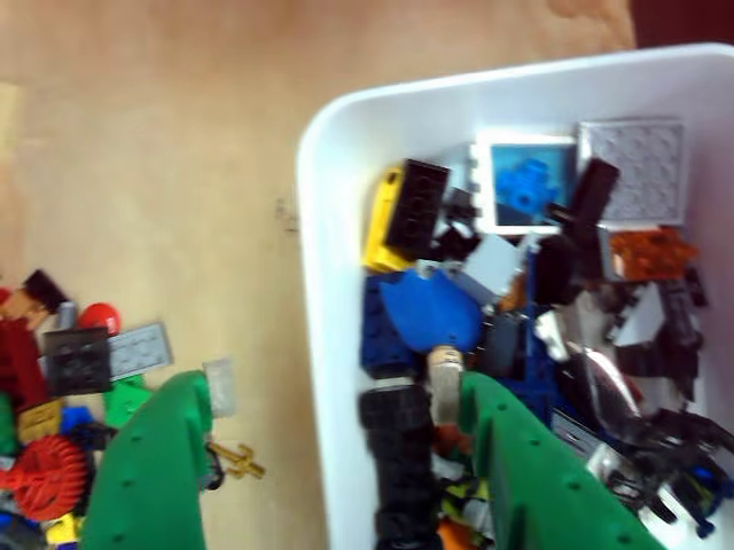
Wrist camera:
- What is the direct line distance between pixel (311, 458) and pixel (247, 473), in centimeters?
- About 4 centimeters.
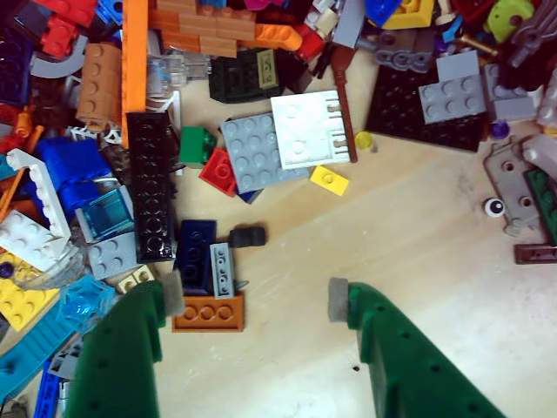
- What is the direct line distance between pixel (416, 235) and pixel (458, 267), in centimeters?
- About 3 centimeters.
